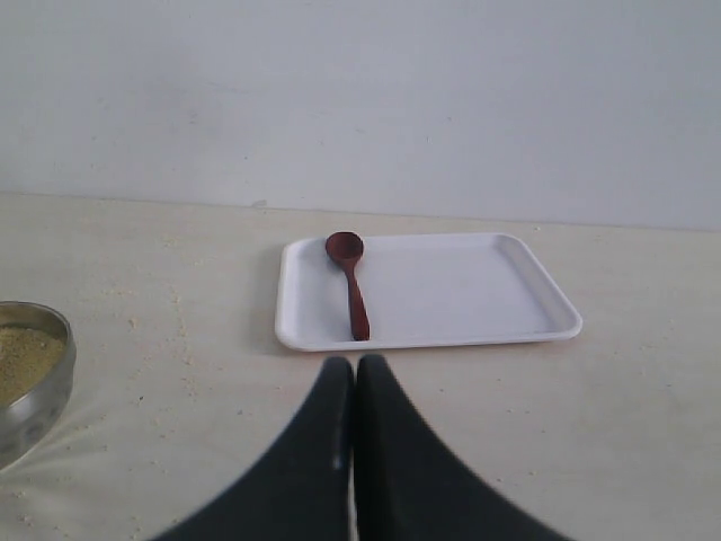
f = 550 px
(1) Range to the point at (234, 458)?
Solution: 14.3 in
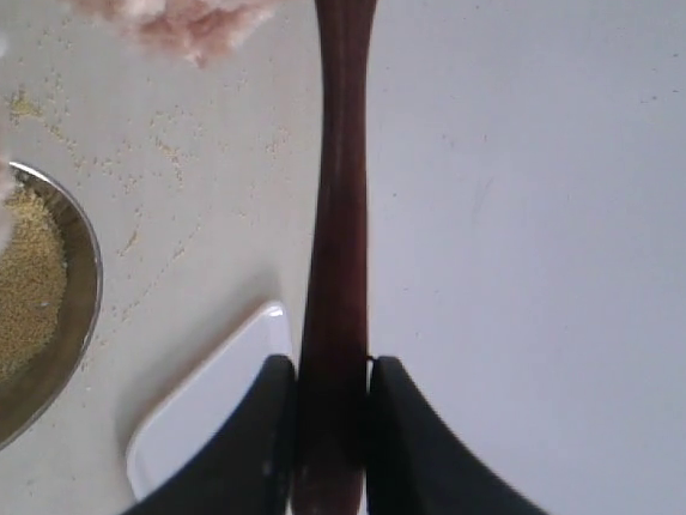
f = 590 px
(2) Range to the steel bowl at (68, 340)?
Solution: 11.5 in
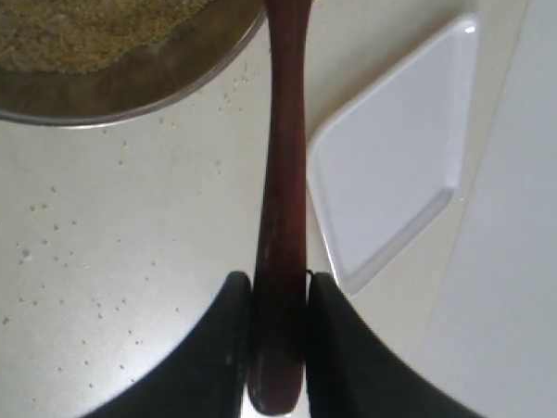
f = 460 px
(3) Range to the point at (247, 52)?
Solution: 9.8 in
